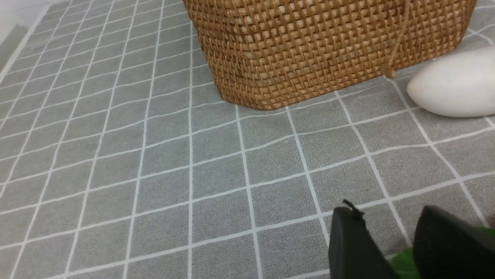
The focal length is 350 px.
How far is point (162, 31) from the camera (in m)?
0.518
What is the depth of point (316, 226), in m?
0.247
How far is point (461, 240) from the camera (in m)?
0.092
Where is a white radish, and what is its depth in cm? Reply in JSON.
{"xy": [456, 86], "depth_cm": 26.7}
